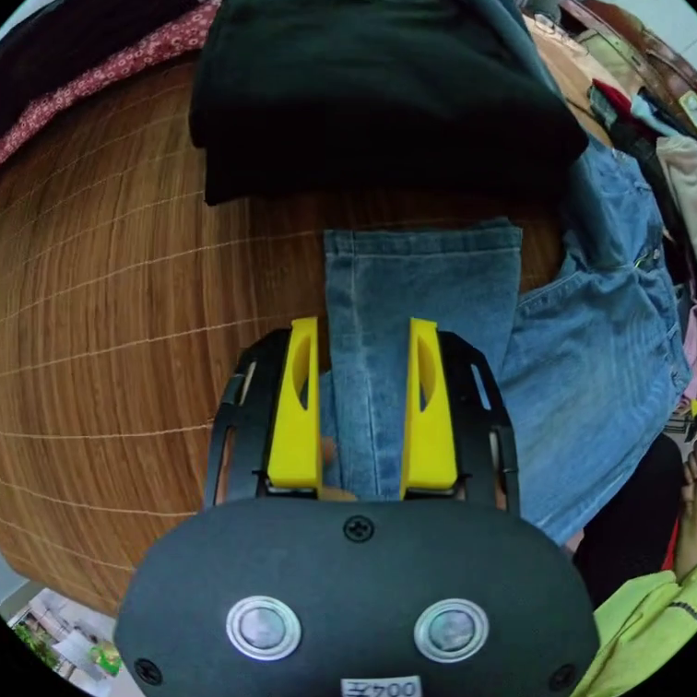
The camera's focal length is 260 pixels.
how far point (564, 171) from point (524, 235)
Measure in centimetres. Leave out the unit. 10.0
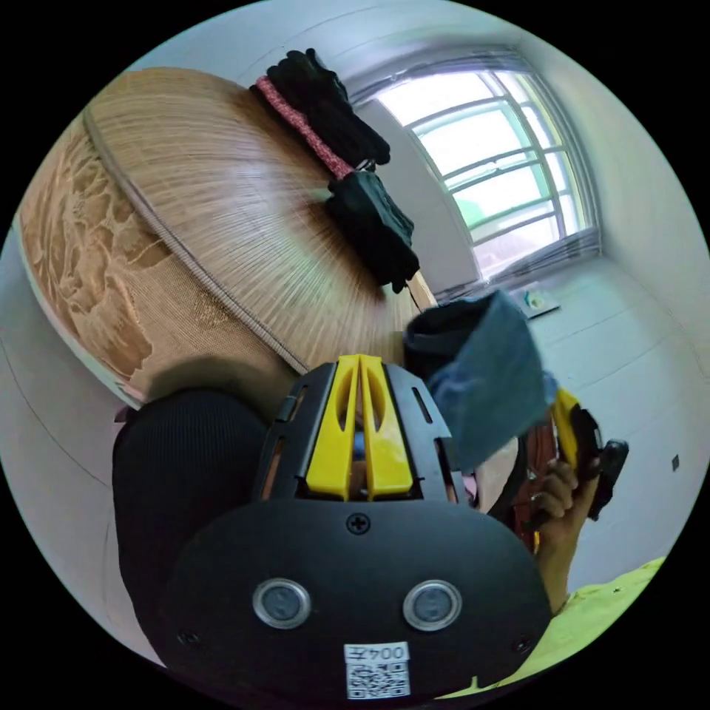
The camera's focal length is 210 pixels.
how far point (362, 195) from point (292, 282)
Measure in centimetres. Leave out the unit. 40.3
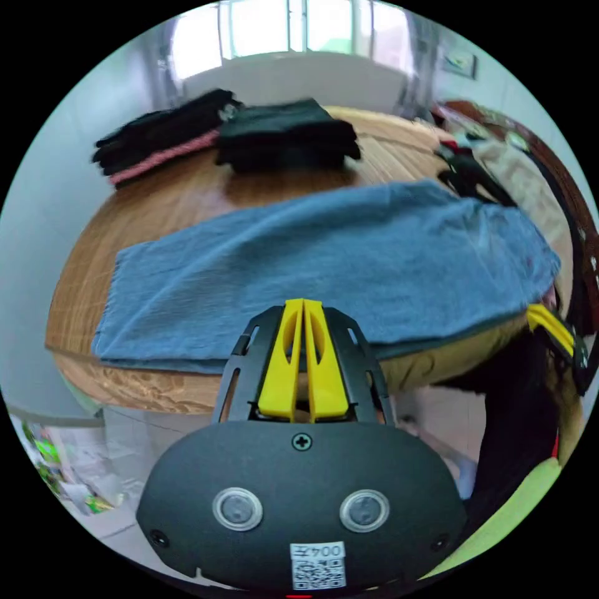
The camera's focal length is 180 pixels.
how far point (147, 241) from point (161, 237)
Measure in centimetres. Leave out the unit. 4.2
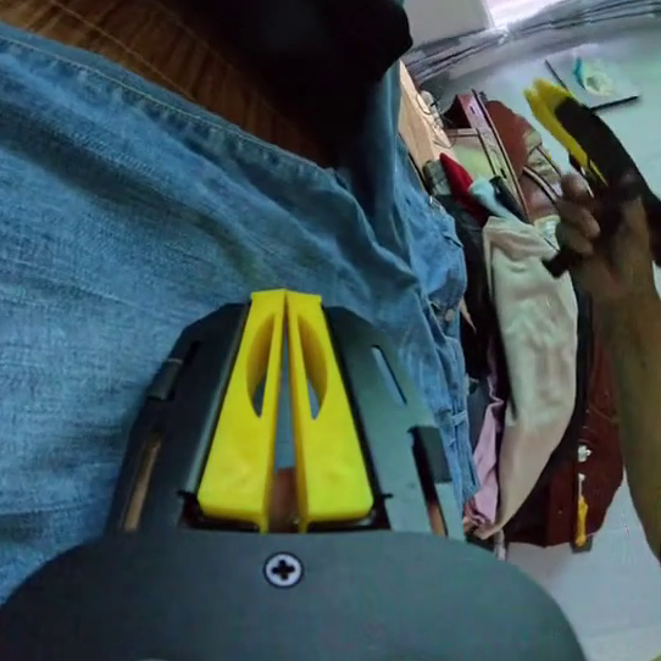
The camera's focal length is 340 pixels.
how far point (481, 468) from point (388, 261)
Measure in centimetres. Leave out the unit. 57.5
